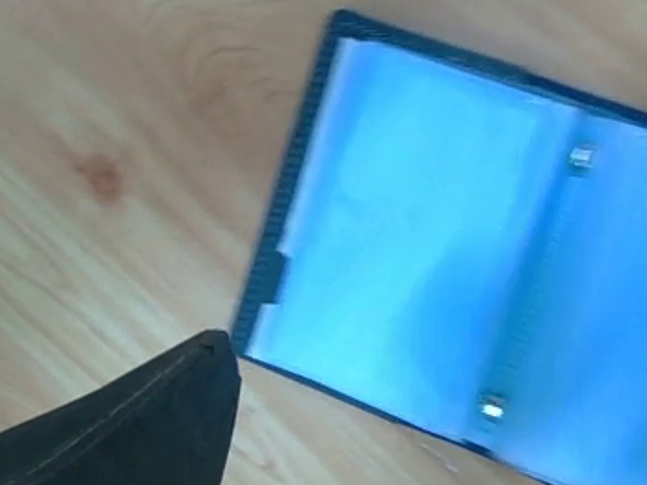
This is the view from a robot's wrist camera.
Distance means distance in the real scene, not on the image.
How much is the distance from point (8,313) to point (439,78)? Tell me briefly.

Point (8,313) and point (439,78) are 156 mm apart.

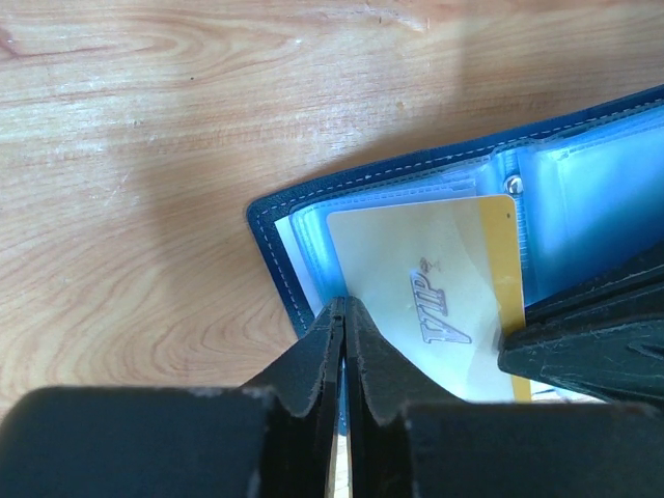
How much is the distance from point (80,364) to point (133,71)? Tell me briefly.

Point (80,364) and point (133,71) are 88 mm apart.

